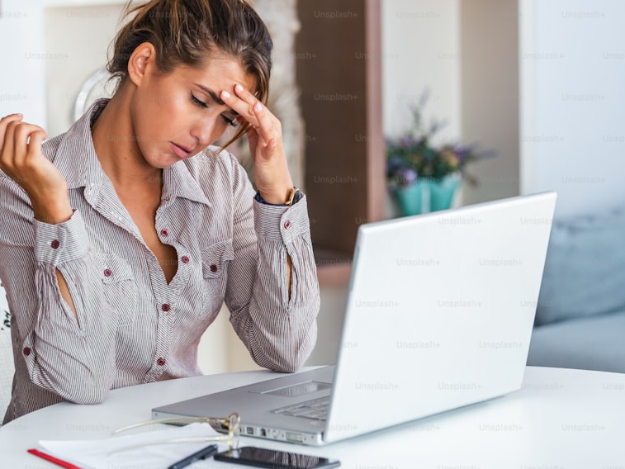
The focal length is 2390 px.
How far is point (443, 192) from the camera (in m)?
5.234
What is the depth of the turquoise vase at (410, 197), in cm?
522.2
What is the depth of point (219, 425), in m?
2.866
